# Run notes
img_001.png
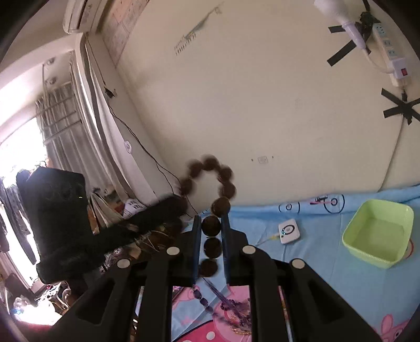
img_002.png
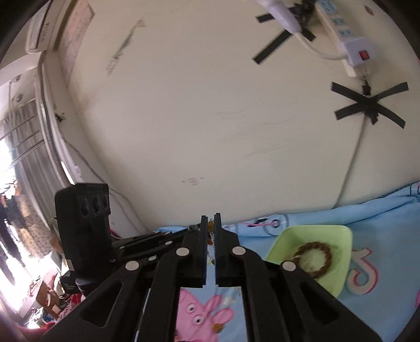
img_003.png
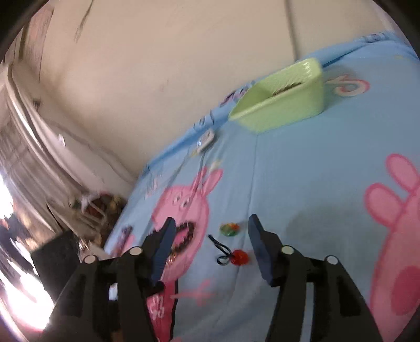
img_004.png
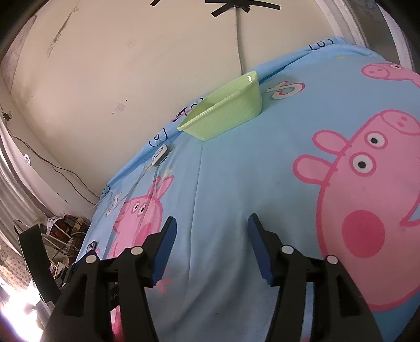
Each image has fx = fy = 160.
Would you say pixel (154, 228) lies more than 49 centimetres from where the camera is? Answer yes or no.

no

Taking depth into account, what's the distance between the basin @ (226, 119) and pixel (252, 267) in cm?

22.3

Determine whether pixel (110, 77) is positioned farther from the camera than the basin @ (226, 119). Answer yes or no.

yes

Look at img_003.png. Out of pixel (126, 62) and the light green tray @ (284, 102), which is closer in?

light green tray @ (284, 102)

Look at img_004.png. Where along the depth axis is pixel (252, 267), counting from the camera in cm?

9.9

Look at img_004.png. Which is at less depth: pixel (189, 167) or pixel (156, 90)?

pixel (189, 167)

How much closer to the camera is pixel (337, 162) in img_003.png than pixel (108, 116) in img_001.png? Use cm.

63.1

